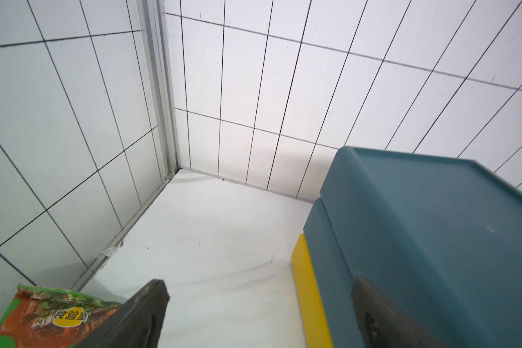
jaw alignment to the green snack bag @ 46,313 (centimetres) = 22.2 to the left, 13.5 down
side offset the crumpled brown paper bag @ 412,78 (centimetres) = No crumpled brown paper bag in this image
